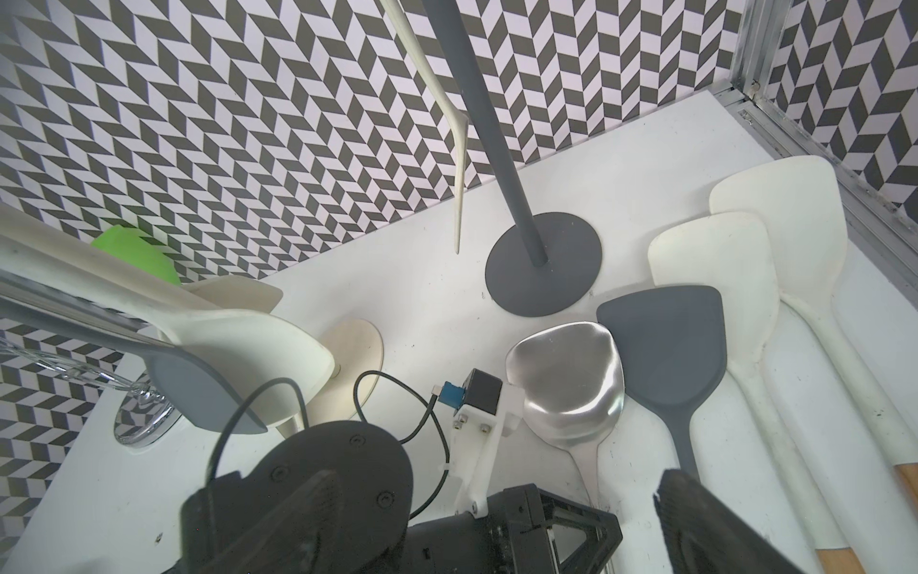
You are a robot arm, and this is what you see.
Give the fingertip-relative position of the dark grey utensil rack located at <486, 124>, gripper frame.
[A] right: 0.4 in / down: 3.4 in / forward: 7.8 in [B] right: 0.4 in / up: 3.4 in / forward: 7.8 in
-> [B] right: 0.4 in / up: 3.4 in / forward: 7.8 in
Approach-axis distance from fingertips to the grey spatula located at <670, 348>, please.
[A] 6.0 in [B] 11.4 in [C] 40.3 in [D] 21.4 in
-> [A] 6.0 in
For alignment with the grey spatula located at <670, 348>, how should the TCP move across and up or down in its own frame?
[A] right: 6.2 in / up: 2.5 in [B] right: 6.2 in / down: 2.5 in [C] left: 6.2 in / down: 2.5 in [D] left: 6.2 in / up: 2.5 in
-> [B] right: 6.2 in / down: 2.5 in
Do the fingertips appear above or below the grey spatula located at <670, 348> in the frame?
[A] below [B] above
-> [A] below
